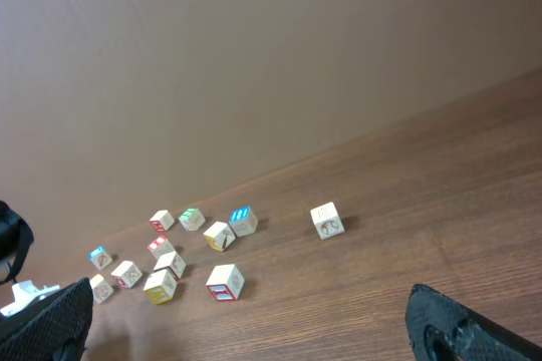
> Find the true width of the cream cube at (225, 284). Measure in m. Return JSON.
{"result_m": 0.040}
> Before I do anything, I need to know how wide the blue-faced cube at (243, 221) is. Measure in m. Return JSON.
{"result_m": 0.035}
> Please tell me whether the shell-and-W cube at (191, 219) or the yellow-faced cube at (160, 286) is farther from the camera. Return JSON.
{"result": "shell-and-W cube"}
